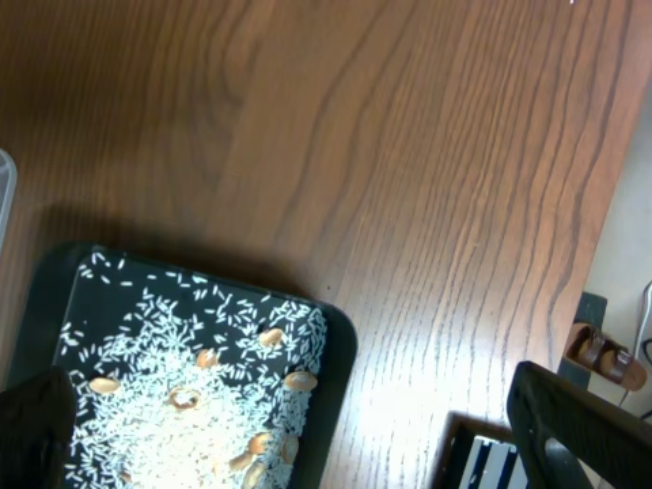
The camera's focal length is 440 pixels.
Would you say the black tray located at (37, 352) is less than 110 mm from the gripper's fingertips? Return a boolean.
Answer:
false
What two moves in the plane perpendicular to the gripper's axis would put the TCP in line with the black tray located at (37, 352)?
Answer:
left 156 mm and down 107 mm
